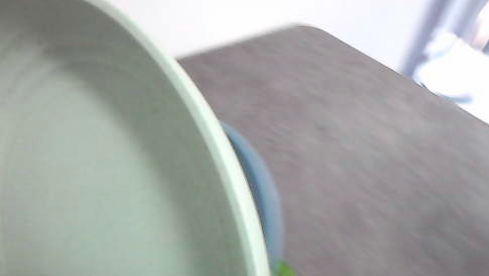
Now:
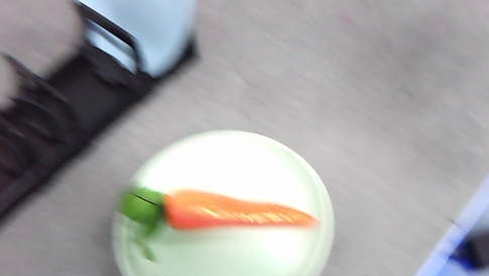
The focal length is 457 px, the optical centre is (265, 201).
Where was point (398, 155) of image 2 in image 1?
out of view
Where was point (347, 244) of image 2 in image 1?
out of view
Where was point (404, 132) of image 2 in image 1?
out of view
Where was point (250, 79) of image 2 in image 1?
out of view
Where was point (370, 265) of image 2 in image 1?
out of view
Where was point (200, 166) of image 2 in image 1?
out of view
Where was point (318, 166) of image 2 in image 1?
out of view
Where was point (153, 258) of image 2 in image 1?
out of view
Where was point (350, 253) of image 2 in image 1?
out of view
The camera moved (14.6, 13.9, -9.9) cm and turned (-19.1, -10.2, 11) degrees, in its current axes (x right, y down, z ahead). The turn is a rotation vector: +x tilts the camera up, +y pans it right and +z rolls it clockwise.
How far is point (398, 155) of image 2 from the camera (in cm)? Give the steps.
Same point in image 1: out of view, so can't triangulate
Estimated depth ≈ 47.8 cm
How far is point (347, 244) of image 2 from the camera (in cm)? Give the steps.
Same point in image 1: out of view, so can't triangulate
Estimated depth ≈ 44.0 cm
